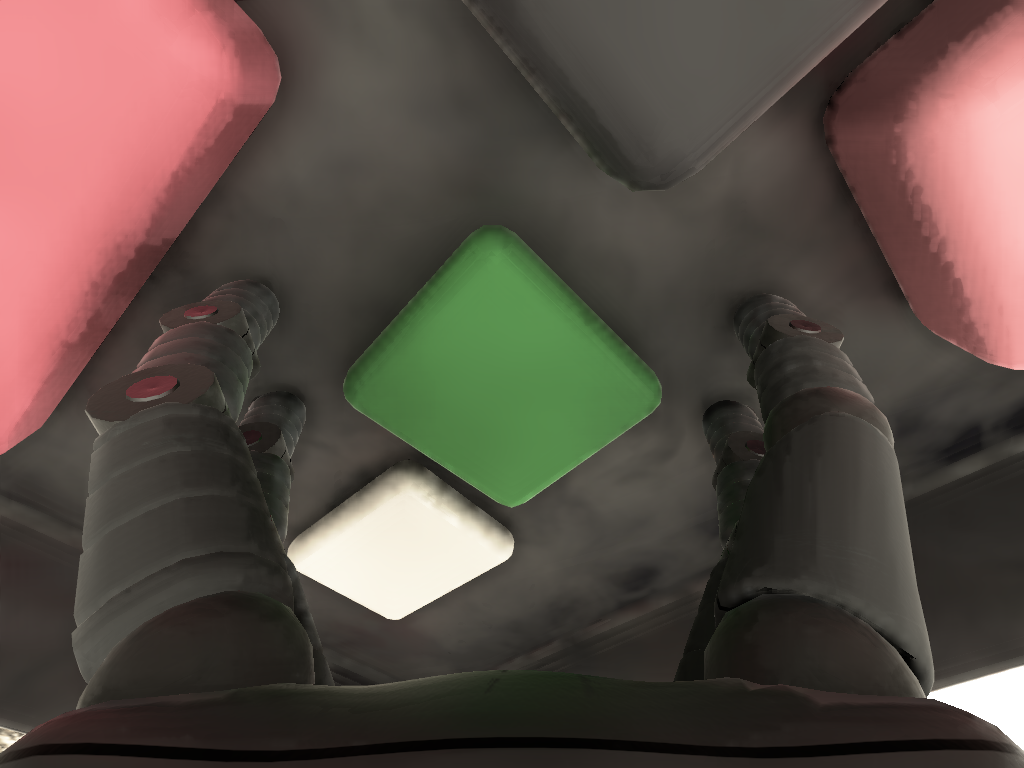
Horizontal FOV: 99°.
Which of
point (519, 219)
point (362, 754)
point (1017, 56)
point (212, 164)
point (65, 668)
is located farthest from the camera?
point (65, 668)

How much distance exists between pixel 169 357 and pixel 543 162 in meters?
0.091

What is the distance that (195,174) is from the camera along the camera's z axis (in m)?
0.089

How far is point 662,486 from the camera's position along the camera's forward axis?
17.0 centimetres

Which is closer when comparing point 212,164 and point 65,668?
point 212,164

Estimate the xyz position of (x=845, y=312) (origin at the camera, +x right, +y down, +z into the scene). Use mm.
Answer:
(100, -21, 131)

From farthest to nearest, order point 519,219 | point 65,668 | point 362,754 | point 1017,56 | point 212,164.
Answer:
1. point 65,668
2. point 519,219
3. point 212,164
4. point 1017,56
5. point 362,754

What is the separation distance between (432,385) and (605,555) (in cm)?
12.1

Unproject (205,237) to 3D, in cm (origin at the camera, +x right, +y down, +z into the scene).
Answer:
(-8.2, -3.9, 11.7)

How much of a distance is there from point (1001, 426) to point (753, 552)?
178 millimetres

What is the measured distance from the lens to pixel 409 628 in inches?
8.79

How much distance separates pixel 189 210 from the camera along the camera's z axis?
101 millimetres

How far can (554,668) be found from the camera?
8.86 inches

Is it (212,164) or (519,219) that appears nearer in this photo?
(212,164)

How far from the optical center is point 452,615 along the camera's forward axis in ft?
0.713

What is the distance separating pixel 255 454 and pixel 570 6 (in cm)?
11.6

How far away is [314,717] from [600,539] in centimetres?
16.8

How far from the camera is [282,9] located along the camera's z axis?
3.63 inches

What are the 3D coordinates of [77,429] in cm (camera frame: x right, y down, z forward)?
(-15.1, 1.6, 15.2)

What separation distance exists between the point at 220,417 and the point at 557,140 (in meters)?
0.093

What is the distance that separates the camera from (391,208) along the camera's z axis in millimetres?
114

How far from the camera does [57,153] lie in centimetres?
7.8

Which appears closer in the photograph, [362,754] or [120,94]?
[362,754]
